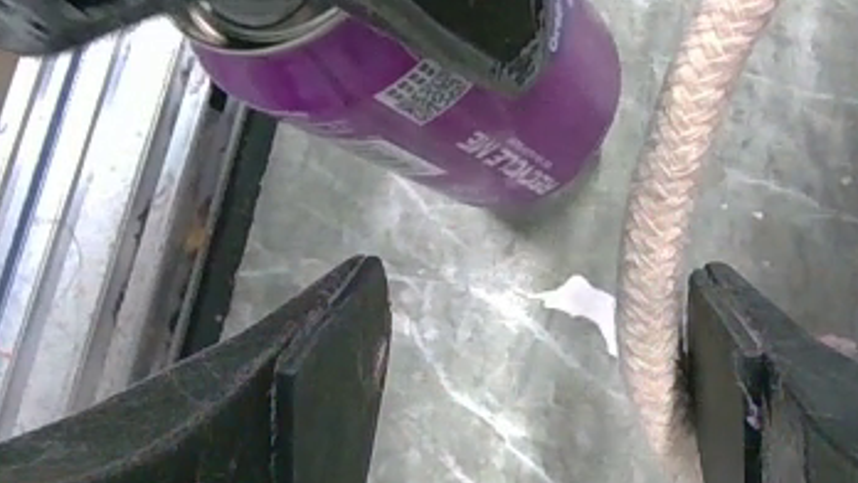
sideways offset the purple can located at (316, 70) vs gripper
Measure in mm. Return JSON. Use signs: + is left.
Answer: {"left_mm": 41}
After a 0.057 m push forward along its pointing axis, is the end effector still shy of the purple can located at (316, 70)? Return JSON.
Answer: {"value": false}
